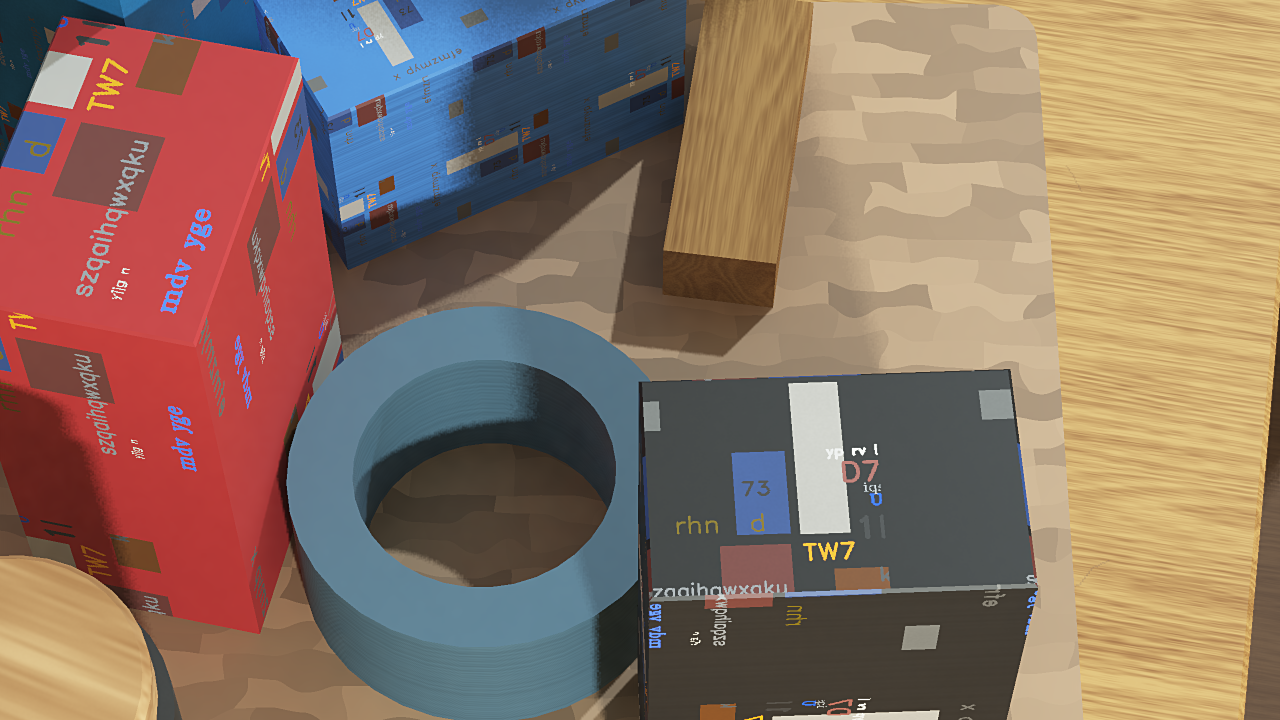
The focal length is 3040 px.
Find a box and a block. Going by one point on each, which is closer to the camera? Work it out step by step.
Box: at (161, 315), depth ≈ 77.1 cm
Block: at (738, 151), depth ≈ 96.5 cm
Comparison: 77.1 < 96.5
Answer: box
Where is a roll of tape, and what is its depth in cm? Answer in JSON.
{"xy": [429, 415], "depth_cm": 91.3}
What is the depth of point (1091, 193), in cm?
98.8
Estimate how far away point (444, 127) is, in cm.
93.5
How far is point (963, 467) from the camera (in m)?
0.744
